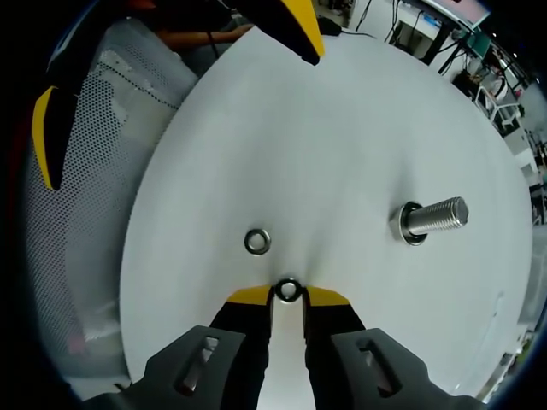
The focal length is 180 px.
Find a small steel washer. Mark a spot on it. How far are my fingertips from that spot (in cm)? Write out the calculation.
Where the fingertips would meet: pixel (285, 291), depth ≈ 12.5 cm
Small steel washer: pixel (257, 251), depth ≈ 12.6 cm
Forward = object depth - fingertip depth = 12.6 - 12.5 = 0.1 cm
Right of the fingertips ≈ -2.0 cm
Down from the fingertips ≈ -3.1 cm
Straight-line distance = √(forward² + right² + down²) = √(0.1² + (-2.0)² + (-3.1)²) = 3.7 cm
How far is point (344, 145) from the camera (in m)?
0.143
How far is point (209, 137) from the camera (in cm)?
14.6
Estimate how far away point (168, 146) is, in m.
0.146
